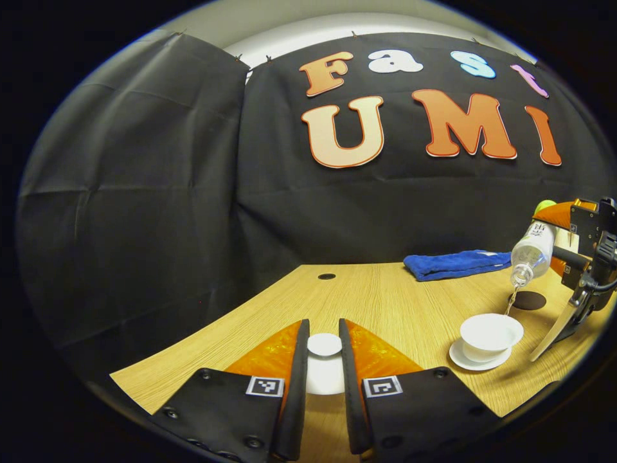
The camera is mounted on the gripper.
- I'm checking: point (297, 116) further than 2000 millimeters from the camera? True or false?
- False.
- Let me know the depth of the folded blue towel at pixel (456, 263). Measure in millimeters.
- Around 475 millimeters.
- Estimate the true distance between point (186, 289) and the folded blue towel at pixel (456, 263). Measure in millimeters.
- Around 811 millimeters.
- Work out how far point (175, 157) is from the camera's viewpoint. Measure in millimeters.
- Around 521 millimeters.
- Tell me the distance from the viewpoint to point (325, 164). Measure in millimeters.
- Around 715 millimeters.
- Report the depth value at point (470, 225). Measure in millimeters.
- Around 543 millimeters.
